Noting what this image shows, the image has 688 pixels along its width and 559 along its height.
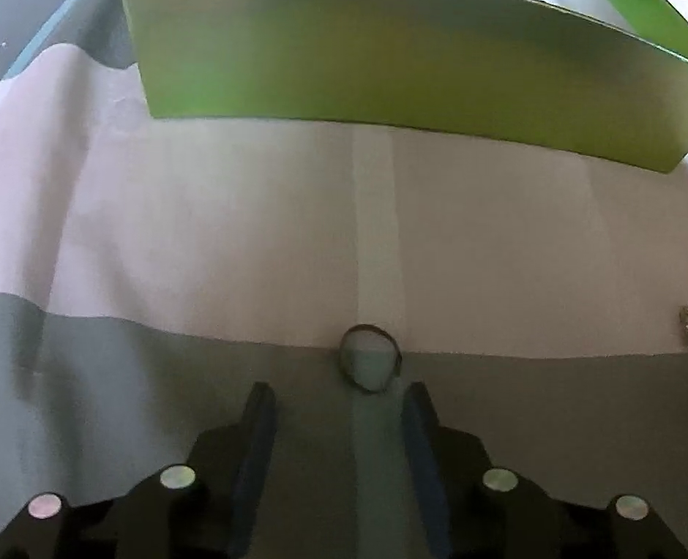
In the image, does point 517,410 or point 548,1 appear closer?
point 517,410

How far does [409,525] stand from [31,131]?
0.204m

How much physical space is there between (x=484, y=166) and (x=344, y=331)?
97 millimetres

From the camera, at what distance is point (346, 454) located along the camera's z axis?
121 millimetres

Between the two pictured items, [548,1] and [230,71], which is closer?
[230,71]

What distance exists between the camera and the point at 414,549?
11.0 cm

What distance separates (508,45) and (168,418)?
0.171 m

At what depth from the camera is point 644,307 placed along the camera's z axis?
0.159 m

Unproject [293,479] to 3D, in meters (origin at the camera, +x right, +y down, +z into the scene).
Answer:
(-0.014, 0.056, 0.116)

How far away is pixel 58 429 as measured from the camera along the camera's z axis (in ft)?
0.358

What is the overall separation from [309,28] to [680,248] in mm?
197

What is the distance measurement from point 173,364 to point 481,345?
0.098 meters

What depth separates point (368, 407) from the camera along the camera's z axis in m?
0.129

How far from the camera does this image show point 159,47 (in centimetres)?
14.0

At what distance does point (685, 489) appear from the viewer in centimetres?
12.3

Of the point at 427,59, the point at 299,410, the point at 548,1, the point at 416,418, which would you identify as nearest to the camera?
the point at 416,418

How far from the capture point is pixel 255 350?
0.133m

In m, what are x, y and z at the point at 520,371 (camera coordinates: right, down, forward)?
(0.059, 0.030, 0.140)

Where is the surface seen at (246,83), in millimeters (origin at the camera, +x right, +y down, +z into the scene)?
(-38, -76, 160)

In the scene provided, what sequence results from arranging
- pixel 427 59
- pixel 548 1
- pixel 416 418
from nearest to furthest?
pixel 416 418 < pixel 427 59 < pixel 548 1

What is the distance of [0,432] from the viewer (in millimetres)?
103

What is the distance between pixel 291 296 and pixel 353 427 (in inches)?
1.80

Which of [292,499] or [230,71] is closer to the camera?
[292,499]
